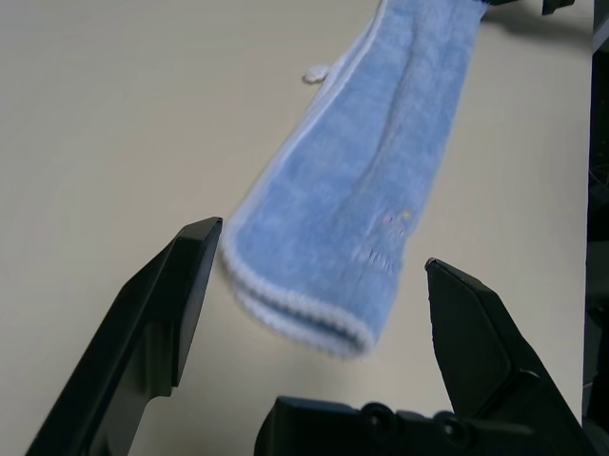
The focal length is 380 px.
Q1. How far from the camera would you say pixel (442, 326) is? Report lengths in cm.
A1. About 11.3 centimetres

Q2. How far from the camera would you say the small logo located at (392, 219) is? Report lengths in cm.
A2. About 22.8 centimetres

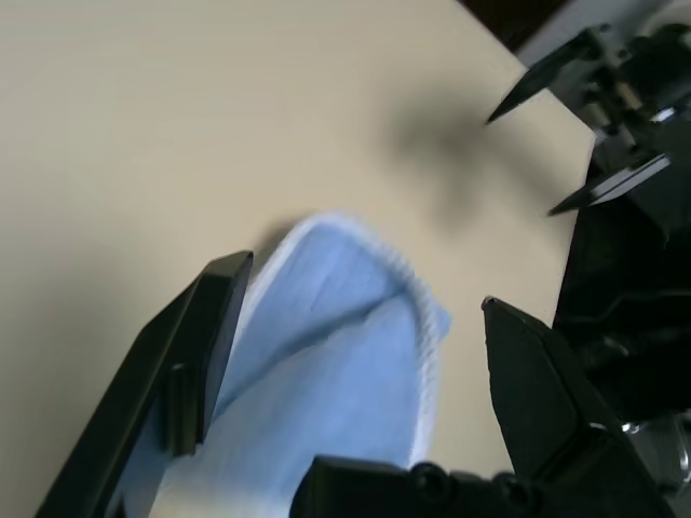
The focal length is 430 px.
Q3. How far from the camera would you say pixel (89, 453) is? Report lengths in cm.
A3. About 6.1 centimetres

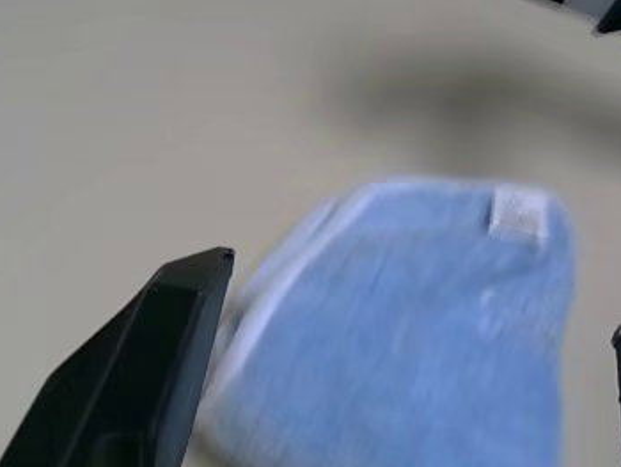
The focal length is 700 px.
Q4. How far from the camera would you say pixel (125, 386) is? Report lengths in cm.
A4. About 8.4 centimetres

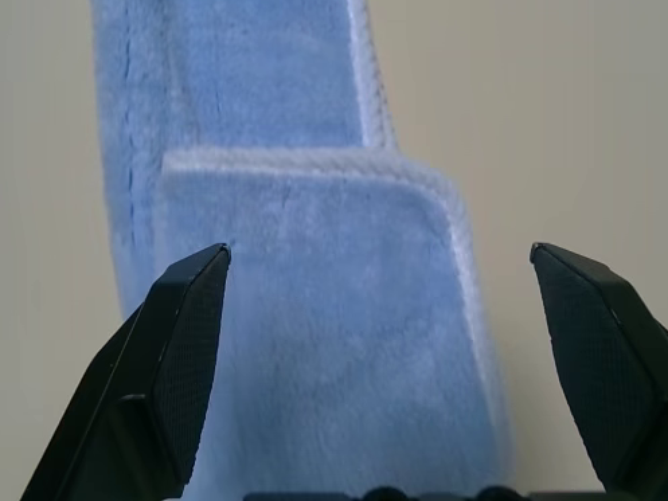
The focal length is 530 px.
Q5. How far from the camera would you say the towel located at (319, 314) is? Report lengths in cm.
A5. About 20.6 centimetres

